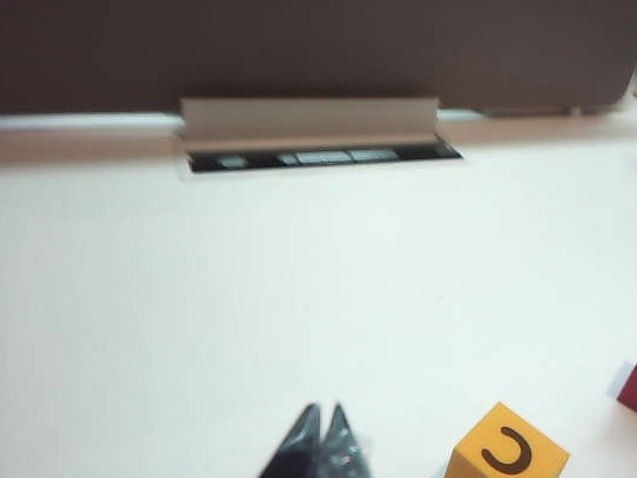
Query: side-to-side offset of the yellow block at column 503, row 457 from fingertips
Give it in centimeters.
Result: right by 8.0
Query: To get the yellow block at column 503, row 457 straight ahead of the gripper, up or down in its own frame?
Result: down
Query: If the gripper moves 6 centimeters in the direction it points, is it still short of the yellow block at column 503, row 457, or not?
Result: yes
